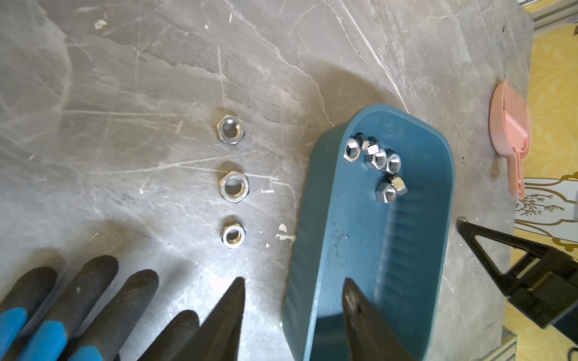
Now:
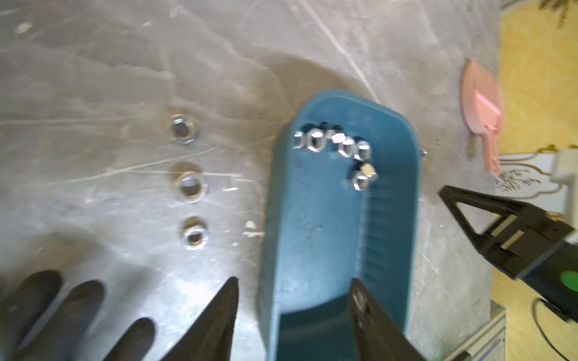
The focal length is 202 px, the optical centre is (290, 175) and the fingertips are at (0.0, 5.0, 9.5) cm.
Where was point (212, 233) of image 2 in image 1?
[247, 233]
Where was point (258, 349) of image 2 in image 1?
[279, 350]
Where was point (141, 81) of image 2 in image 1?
[197, 81]
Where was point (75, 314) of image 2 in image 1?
[135, 301]
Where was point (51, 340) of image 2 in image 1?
[114, 323]
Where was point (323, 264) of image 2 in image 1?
[347, 272]
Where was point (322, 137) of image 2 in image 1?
[357, 147]
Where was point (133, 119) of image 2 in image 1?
[186, 117]
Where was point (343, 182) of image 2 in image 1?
[371, 193]
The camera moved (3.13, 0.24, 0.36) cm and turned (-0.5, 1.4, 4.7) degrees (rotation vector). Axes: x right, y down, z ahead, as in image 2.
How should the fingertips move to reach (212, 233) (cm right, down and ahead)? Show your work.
Same point in image 1: (247, 233)
Lens distortion: small
Corrected for the turn = (247, 233) rotated by (0.5, -1.4, -4.7) degrees = (247, 235)
Shift in x = 247 - 212 = 35 px
Pixels from centre = 247 - 290 = -43 px
Depth = (focal length · move right - pixels from centre · move ahead) / shift = (202 · 3.13 - (-43) · 0.36) / 35 = (632.26 - (-15.48)) / 35 = 647.74 / 35 = 18.5 cm
Right of the camera ≈ -7.2 cm
Down from the camera ≈ 5.0 cm
Offset = (right, down, depth) - fingertips = (-7.2, 5.0, 18.5) - (0.0, 5.0, 9.5) = (-7.2, 0.0, 9.0) cm
Between the fingers? no
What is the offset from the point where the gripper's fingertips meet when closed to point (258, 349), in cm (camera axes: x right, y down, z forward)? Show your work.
Same point in image 1: (279, 350)
Lens distortion: small
Corrected for the turn = (279, 350) rotated by (0.5, -1.4, -4.7) degrees = (288, 348)
Shift in x = 288 - 258 = 30 px
Pixels from centre = 288 - 290 = -2 px
Depth = (focal length · move right - pixels from centre · move ahead) / shift = (202 · 3.13 - (-2) · 0.36) / 30 = (632.26 - (-0.72)) / 30 = 632.98 / 30 = 21.1 cm
Right of the camera ≈ -3.4 cm
Down from the camera ≈ 17.1 cm
Offset = (right, down, depth) - fingertips = (-3.4, 17.1, 21.1) - (0.0, 5.0, 9.5) = (-3.4, 12.1, 11.6) cm
Between the fingers? no
